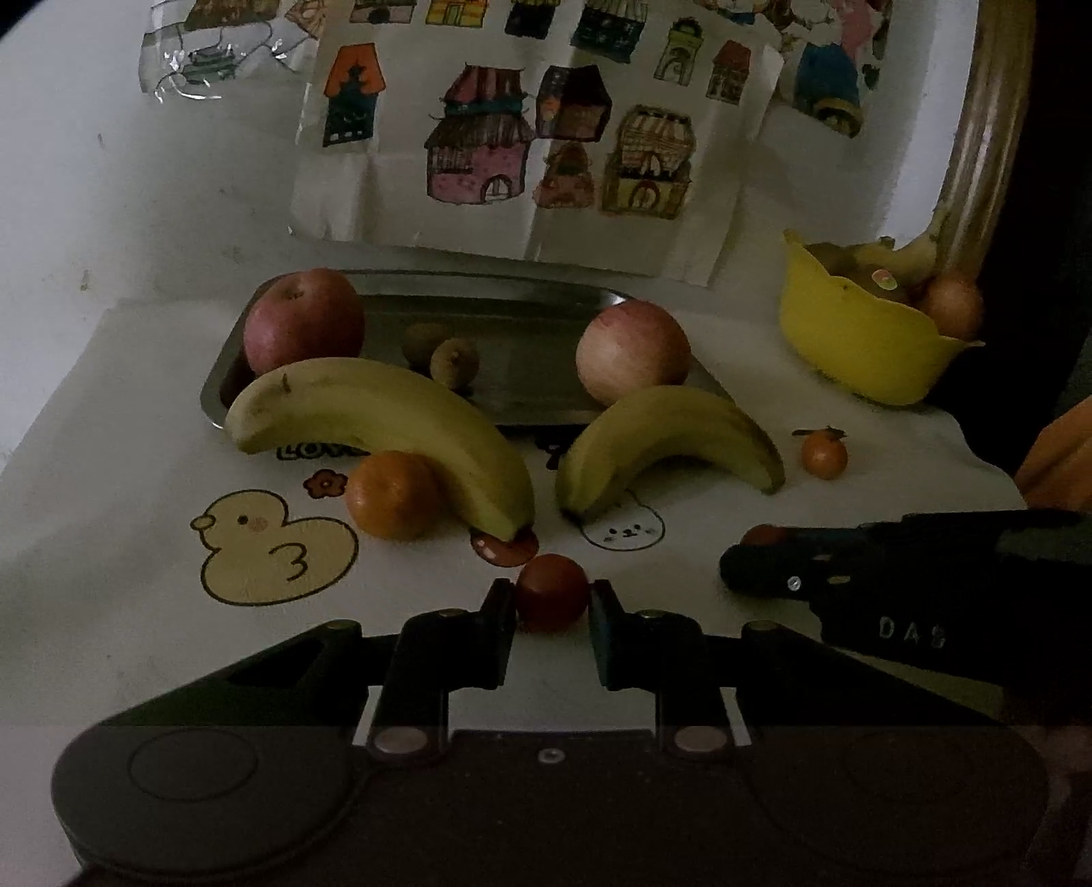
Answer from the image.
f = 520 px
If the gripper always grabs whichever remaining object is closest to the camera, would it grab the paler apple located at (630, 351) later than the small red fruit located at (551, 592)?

yes

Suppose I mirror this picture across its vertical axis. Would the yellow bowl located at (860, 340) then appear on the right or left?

left

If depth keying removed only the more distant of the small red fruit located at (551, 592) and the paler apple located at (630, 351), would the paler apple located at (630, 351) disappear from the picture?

yes

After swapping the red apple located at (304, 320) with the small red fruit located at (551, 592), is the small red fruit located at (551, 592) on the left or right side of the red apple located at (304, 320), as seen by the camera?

left

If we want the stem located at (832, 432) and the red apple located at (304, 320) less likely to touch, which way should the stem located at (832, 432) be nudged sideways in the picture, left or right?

right

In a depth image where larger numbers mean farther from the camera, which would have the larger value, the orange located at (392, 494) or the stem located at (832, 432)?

the stem

